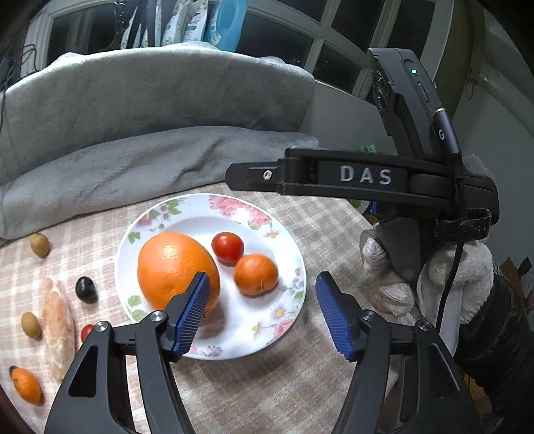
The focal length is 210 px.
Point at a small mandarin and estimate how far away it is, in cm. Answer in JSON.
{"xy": [255, 274], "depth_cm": 16.8}
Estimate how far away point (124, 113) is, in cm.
19.5
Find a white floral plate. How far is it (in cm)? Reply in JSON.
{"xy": [287, 234], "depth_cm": 22.2}
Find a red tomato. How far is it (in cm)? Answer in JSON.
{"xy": [228, 247], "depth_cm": 18.9}
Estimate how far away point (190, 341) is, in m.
0.077
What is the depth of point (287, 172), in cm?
7.7
